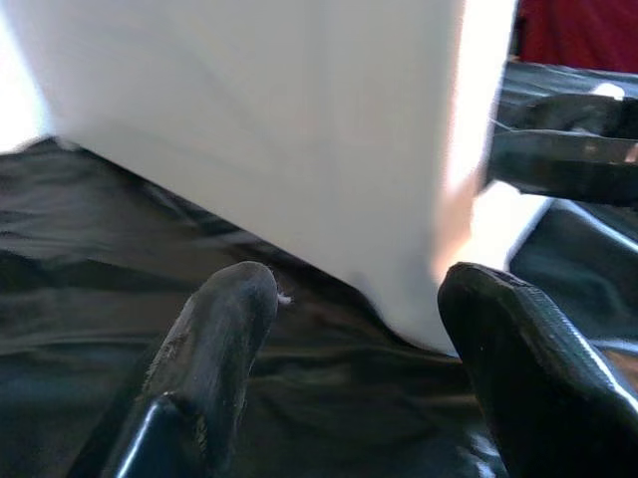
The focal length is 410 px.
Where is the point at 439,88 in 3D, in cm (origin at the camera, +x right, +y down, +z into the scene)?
(4.1, -5.2, 14.1)

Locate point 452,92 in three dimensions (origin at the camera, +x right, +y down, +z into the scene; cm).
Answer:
(4.5, -5.1, 14.1)

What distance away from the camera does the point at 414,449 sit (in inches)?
6.90

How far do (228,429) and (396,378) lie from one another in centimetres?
14.8

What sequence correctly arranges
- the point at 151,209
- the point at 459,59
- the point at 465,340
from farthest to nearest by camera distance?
the point at 151,209, the point at 459,59, the point at 465,340

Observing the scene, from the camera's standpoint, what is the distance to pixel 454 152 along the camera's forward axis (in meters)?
0.156

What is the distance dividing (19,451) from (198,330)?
19.3 centimetres

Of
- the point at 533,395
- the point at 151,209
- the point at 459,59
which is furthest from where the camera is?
the point at 151,209

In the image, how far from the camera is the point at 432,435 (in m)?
0.179

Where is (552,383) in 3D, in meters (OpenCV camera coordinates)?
(0.034, 0.022, 0.060)

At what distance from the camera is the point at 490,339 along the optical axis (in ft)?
0.251

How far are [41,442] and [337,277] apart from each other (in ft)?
0.565

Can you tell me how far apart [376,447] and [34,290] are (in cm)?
25.2

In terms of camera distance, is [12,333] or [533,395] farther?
[12,333]

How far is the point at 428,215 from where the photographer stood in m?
0.174

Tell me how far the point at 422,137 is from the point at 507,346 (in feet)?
0.337

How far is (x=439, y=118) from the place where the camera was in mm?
147

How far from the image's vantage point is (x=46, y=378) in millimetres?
220

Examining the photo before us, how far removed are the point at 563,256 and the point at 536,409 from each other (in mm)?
221

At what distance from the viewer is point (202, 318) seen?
0.070 m

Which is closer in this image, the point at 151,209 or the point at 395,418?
the point at 395,418

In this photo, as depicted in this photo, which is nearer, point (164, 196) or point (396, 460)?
point (396, 460)

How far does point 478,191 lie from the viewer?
0.182 metres
